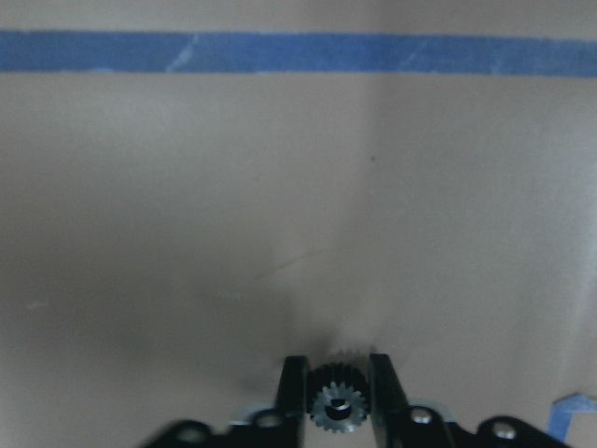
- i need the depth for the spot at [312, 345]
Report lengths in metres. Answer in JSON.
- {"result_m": 0.152}
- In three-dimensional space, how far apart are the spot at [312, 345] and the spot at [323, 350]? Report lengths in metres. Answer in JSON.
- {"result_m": 0.005}
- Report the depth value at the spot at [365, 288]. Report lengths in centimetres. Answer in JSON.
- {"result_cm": 14.6}
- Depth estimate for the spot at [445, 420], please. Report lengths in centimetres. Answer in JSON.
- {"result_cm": 10.9}
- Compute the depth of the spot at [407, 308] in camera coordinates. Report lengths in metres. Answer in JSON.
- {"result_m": 0.150}
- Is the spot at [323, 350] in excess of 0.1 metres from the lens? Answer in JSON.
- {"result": true}
